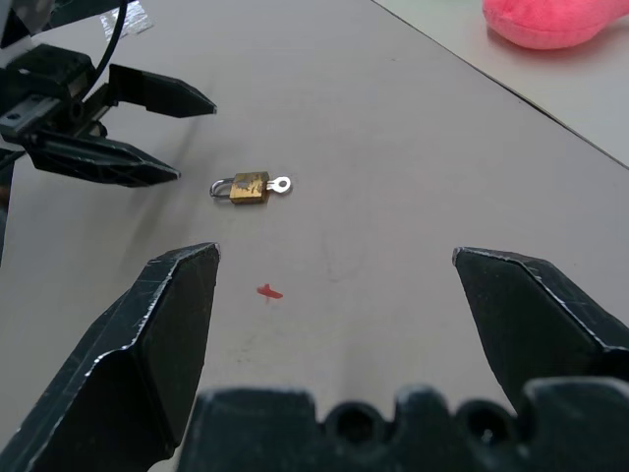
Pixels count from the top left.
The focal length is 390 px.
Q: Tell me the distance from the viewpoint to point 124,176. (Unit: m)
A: 0.222 m or so.
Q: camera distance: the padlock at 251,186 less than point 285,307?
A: No
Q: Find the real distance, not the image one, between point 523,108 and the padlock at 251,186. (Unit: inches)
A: The distance is about 8.0 in.
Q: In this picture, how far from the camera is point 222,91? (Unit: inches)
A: It's roughly 14.1 in from the lens.
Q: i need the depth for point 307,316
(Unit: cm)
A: Around 20.7 cm.
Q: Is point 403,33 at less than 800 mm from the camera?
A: Yes
